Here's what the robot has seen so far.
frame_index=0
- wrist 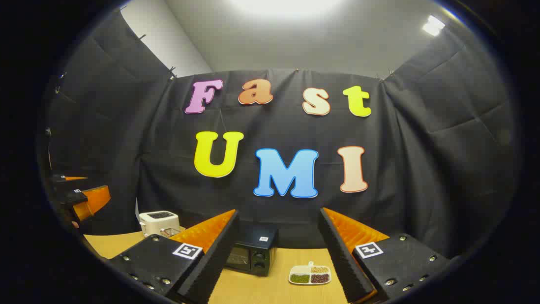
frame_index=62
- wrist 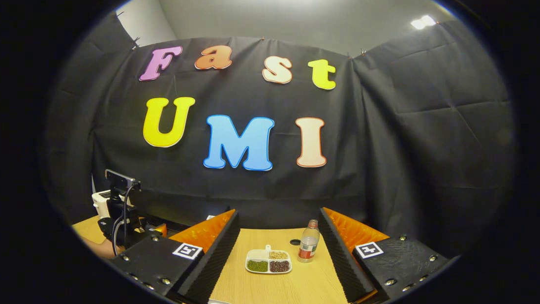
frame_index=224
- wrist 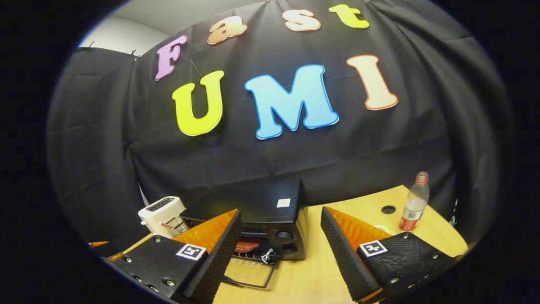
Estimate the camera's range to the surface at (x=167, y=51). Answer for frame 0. The camera is 134.0 centimeters from the surface at (x=167, y=51).
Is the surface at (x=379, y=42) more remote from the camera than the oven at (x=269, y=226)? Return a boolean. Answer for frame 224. True
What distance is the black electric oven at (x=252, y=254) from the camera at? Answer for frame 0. I'd estimate 41.1 centimeters.
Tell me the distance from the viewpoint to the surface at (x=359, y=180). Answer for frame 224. Close to 55.0 centimeters.
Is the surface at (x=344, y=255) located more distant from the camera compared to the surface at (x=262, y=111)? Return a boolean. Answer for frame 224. False
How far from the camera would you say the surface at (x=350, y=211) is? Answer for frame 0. 71.4 centimeters.
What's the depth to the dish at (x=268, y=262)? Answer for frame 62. About 40.2 centimeters.
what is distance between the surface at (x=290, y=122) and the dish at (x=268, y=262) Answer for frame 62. Estimated: 72.4 centimeters.
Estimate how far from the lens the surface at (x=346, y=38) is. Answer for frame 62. It's 111.3 centimeters away.
